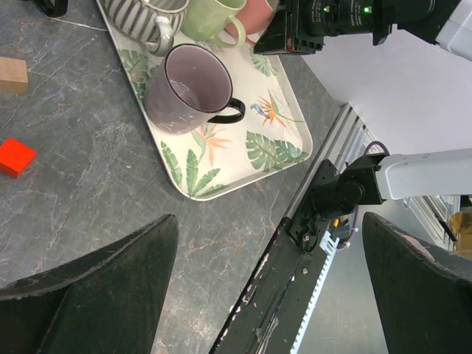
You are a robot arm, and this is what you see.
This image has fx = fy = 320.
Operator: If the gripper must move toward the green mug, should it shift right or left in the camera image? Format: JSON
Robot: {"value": "left"}
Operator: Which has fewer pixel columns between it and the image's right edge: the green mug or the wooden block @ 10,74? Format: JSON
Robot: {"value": "the green mug"}
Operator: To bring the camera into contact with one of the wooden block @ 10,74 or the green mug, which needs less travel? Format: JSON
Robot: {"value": "the wooden block"}
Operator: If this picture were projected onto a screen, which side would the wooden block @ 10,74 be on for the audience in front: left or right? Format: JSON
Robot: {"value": "left"}
